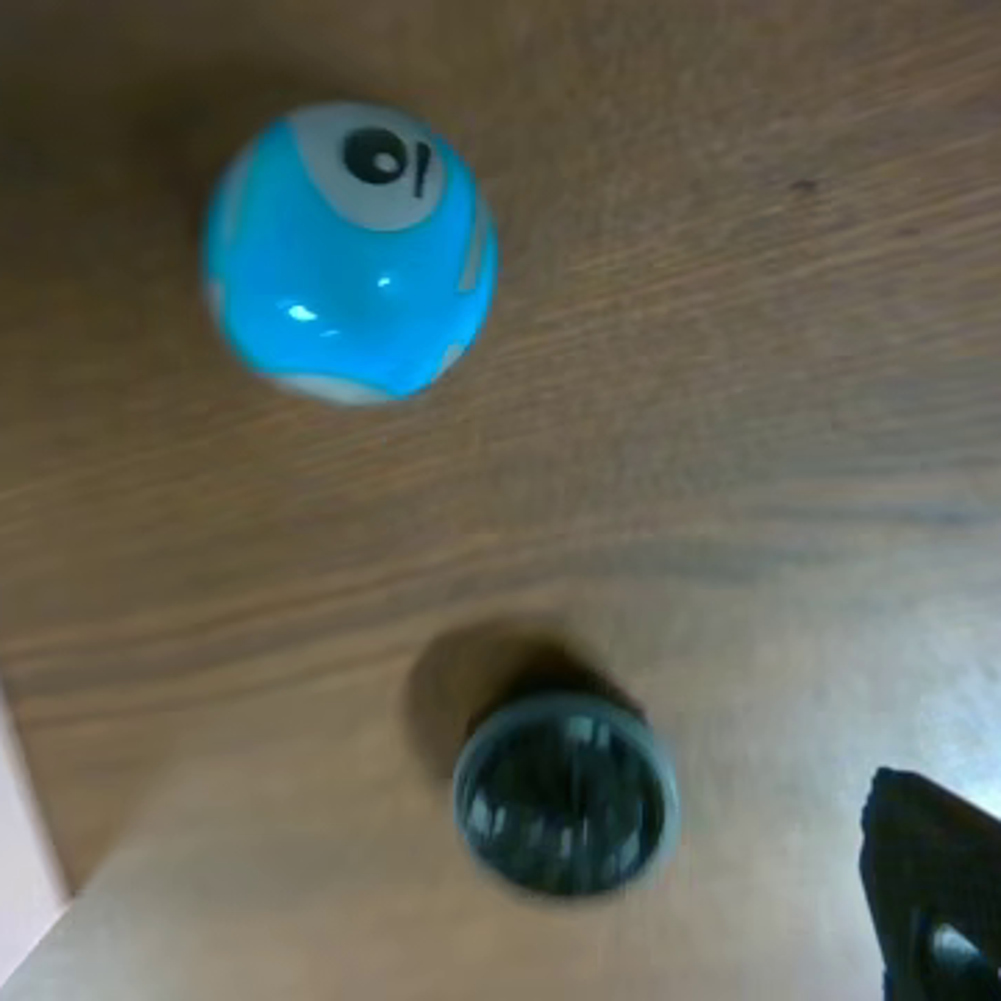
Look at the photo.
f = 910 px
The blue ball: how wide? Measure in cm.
Approx. 5.6 centimetres
